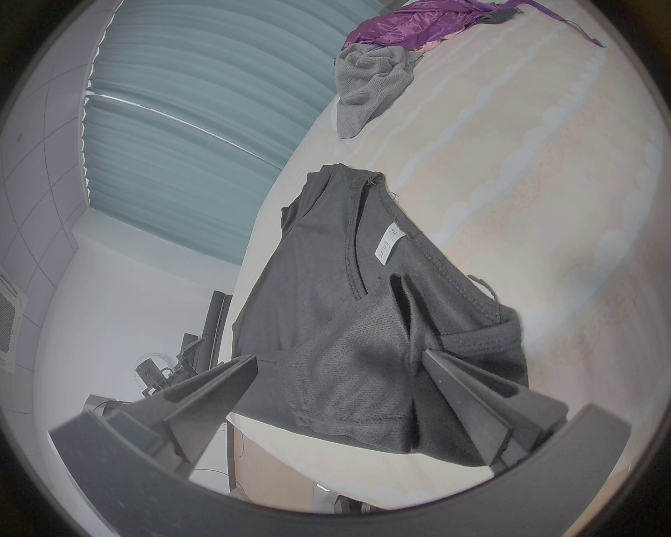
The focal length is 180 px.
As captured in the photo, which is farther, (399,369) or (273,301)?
(273,301)

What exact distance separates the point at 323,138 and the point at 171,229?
248.1 centimetres

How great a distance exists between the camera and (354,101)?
0.247 metres

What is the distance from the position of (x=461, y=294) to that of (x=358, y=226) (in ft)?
0.411

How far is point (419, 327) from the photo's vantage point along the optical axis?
0.092 m

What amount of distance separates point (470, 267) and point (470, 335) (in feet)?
0.128

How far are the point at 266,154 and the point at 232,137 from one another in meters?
0.347

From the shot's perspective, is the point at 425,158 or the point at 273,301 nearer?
the point at 425,158

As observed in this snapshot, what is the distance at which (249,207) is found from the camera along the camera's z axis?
181.9cm

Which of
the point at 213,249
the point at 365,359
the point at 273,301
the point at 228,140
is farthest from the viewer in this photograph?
the point at 213,249

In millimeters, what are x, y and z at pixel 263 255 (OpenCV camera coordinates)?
(-227, -43, 551)

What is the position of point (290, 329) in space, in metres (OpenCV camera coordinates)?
(-0.058, 0.081, 0.229)

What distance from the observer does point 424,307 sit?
4.00 inches

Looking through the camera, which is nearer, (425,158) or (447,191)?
(447,191)

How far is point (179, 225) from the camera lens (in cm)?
180.9

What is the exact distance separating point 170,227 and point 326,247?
2671 millimetres

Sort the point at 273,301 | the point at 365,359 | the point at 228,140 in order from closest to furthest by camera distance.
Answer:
the point at 365,359
the point at 273,301
the point at 228,140

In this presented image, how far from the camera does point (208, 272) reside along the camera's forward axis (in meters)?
2.217

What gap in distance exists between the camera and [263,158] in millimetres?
1431

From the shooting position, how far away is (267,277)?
0.395 metres

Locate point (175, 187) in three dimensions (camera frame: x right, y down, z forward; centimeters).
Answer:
(-169.6, -86.3, 143.2)

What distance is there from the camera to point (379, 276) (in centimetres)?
14.3

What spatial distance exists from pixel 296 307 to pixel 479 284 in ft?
0.673
